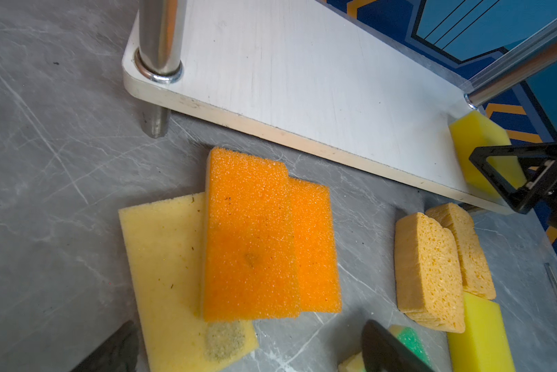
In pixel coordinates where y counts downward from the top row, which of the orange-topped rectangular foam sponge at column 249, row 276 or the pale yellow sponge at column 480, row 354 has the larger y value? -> the pale yellow sponge
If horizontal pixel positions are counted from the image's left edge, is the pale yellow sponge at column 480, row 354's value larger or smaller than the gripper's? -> larger
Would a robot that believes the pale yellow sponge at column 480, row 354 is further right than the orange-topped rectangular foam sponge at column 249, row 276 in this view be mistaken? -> no
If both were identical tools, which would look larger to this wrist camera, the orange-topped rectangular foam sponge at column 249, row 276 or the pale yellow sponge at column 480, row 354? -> the orange-topped rectangular foam sponge
